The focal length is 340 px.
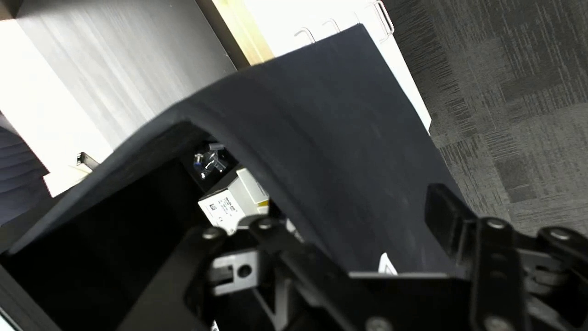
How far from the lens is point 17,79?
0.803 m

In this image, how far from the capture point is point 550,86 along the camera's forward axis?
1.122 m

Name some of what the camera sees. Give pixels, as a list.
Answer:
- white box [222,208]

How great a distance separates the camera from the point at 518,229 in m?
1.404

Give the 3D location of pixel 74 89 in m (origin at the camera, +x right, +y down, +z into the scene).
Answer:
(-0.439, -0.152, 0.669)

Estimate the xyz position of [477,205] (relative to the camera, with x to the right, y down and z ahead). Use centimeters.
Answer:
(76.8, 16.3, 142.6)

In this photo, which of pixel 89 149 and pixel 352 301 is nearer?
pixel 352 301

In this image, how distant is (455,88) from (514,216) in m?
0.598

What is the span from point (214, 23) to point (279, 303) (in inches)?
18.04

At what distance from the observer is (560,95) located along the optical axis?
112.1 centimetres

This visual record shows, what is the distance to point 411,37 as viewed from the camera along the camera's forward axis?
122.4cm

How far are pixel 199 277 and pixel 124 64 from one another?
0.587 meters

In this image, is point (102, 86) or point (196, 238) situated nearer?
point (196, 238)

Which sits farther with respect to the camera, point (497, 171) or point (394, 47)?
point (497, 171)

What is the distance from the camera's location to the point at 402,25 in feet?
3.998

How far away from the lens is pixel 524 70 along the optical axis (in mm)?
1130

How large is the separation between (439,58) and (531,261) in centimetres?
126.4

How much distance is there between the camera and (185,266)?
0.096m
